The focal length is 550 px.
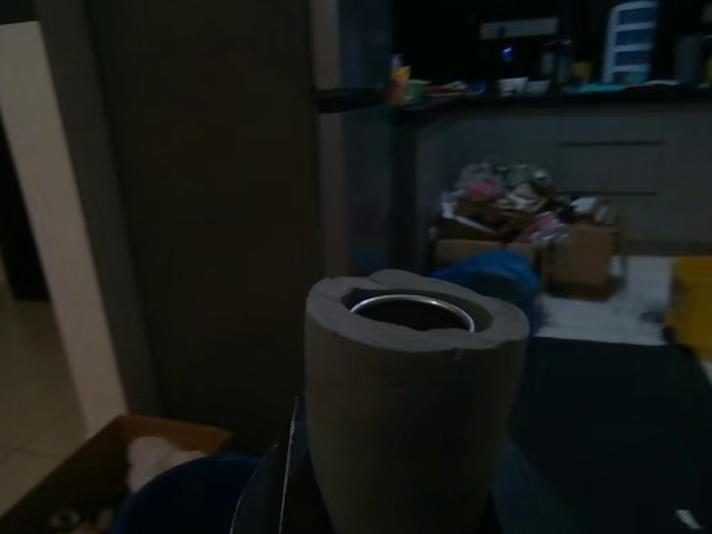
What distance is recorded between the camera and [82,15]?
108.7cm

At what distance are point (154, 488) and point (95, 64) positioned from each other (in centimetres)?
85.0

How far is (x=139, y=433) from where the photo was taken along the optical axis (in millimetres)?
1273

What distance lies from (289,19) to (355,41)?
159 millimetres

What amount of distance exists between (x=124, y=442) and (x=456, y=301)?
1.39 meters

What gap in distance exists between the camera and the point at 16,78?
3.524ft

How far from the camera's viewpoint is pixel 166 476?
0.92 metres

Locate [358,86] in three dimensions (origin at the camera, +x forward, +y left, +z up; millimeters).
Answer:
(1124, -3, 367)

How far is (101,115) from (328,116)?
50.7 centimetres

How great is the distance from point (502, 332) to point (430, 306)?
0.047 ft

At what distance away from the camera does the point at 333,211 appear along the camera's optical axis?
1.08 m

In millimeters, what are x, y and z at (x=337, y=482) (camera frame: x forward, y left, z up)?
(64, 2, -26)

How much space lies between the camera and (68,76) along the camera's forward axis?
107.3 centimetres

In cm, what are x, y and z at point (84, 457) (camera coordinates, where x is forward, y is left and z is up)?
(116.2, 59.7, -41.9)

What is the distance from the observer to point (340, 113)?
40.19 inches

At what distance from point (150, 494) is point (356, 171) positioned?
2.362ft

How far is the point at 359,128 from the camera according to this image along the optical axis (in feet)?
3.73

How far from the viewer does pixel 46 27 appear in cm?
102.5
